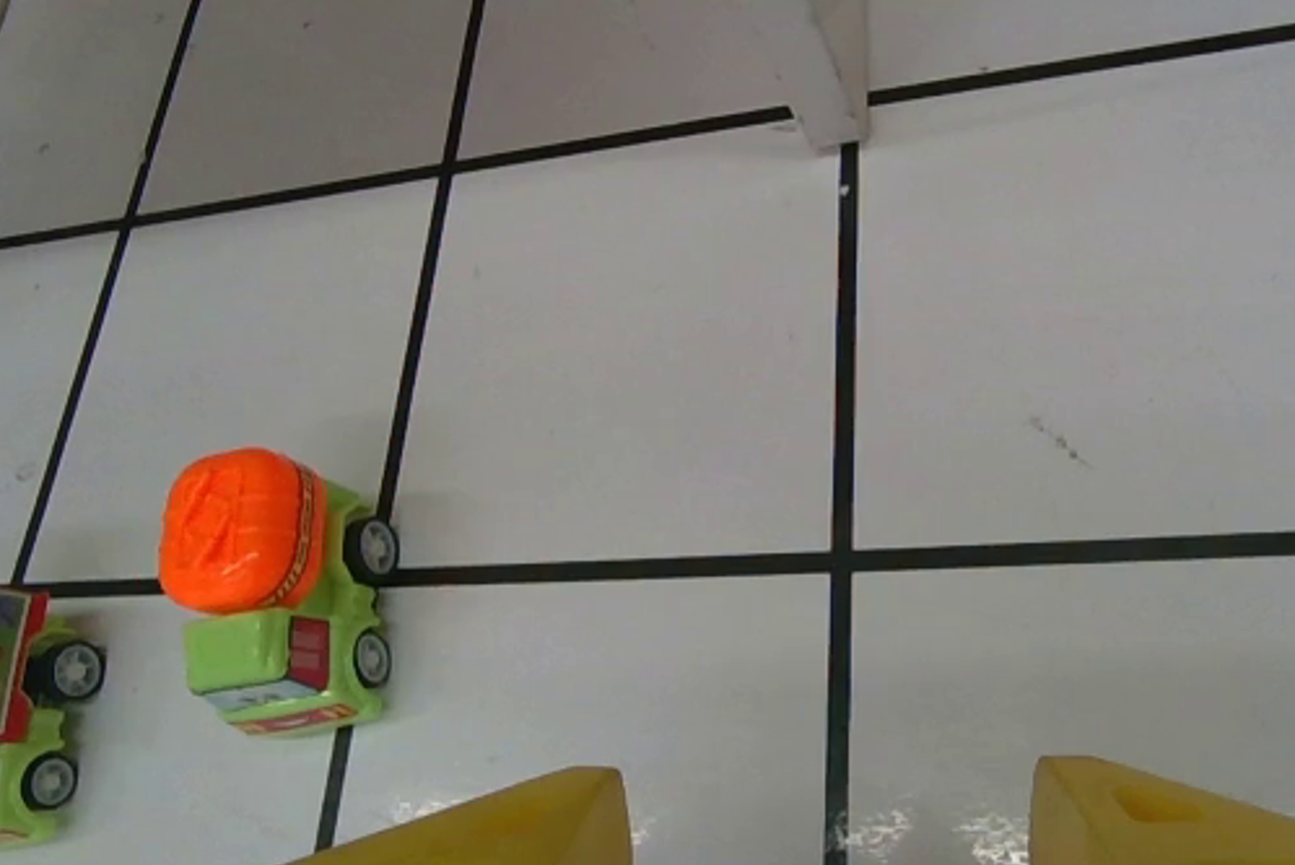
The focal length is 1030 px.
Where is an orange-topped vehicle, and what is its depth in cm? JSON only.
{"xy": [271, 546], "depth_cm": 18.0}
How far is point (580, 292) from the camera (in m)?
0.221
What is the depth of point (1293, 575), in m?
0.161
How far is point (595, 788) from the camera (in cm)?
8.4
